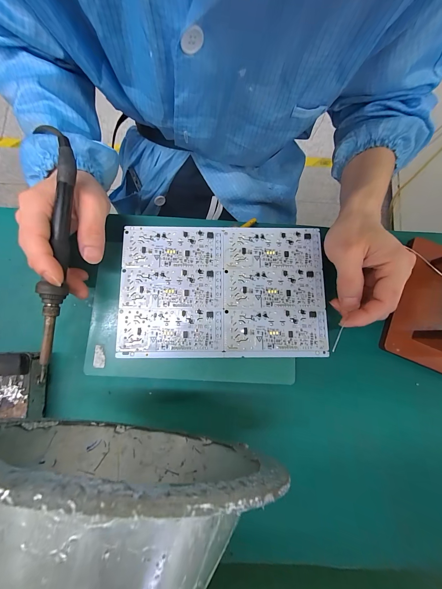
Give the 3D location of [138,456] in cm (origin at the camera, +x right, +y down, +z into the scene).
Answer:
(-6.8, 13.3, 19.4)

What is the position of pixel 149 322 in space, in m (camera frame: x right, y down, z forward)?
(-0.072, 0.028, 0.238)

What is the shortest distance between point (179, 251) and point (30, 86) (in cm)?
23.7

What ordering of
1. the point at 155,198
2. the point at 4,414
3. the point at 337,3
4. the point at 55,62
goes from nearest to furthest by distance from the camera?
the point at 337,3 → the point at 4,414 → the point at 55,62 → the point at 155,198

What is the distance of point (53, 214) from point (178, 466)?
23.5 centimetres

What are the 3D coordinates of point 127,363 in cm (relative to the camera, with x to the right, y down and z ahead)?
(-9.8, 7.2, 24.9)

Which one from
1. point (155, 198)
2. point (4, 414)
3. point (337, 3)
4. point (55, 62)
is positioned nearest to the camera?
point (337, 3)

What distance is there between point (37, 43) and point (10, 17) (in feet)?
0.075

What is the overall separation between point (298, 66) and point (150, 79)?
0.147 meters

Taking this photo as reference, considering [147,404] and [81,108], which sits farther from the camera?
[81,108]

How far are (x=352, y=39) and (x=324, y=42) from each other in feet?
0.071

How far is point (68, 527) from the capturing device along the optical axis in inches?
2.85

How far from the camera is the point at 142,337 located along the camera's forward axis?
0.235 meters

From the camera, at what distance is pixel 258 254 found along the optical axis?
25.3 cm

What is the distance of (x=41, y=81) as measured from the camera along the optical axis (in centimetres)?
25.7

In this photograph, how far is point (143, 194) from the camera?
42.6 centimetres

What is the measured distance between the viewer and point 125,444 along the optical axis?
19.8 cm

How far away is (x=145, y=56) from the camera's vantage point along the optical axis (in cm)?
22.7

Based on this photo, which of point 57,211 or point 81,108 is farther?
point 81,108

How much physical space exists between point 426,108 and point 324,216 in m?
0.882

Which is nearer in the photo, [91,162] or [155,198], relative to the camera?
[91,162]

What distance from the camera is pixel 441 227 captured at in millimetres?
759

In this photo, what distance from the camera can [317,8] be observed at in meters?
0.186
